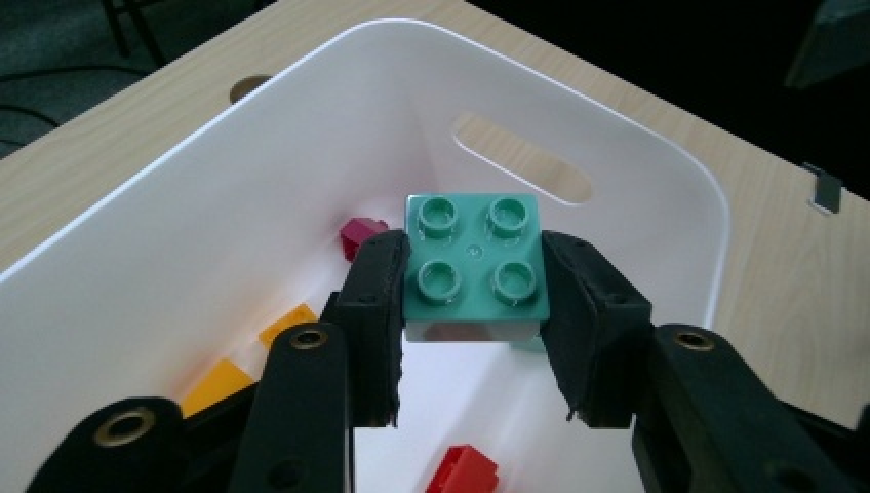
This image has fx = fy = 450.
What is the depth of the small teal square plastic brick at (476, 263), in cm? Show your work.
Real size: about 3.1 cm
Opposite edges: (476, 194), (476, 339)
Size in pixels = 339 - 194 = 145 px
Depth = focal length * real size / size in pixels = 450 * 3.1 / 145 = 9.6 cm
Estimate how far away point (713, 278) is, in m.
0.15
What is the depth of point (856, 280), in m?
0.35
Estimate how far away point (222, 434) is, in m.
0.06
